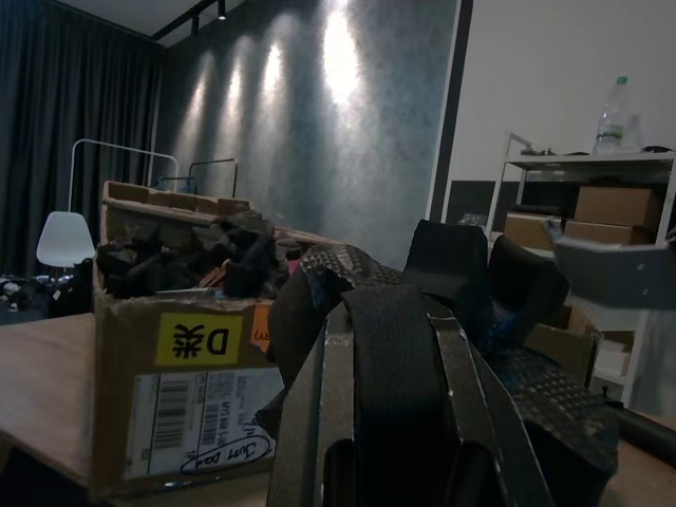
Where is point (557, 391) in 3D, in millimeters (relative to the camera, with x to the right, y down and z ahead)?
(57, 37, 111)

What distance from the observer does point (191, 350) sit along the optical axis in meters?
0.386

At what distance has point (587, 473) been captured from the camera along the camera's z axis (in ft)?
0.295

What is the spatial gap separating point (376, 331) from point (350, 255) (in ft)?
0.189

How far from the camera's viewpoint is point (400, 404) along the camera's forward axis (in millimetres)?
70

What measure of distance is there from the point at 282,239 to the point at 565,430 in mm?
424

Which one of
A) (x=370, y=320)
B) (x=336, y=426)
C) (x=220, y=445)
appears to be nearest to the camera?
(x=336, y=426)

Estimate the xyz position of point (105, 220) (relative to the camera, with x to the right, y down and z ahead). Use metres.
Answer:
(-0.306, -0.040, 0.548)

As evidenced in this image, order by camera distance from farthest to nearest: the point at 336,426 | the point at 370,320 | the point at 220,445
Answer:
1. the point at 220,445
2. the point at 370,320
3. the point at 336,426

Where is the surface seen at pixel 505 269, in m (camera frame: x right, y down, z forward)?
(0.055, 0.006, 0.144)

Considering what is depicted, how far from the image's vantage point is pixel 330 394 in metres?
0.069

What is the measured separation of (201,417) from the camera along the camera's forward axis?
39.2 cm

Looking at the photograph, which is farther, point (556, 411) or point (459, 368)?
point (556, 411)

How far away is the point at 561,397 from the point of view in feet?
0.357

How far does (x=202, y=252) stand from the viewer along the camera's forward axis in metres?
0.455

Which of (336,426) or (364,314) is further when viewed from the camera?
(364,314)

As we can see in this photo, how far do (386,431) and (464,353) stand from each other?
0.020 metres

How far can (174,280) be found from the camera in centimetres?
44.7

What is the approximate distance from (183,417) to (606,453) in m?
0.366

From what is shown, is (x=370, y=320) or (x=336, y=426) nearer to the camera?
(x=336, y=426)

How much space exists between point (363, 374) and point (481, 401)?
0.064 feet

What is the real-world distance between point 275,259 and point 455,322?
1.302ft

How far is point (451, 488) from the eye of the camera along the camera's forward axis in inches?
2.54
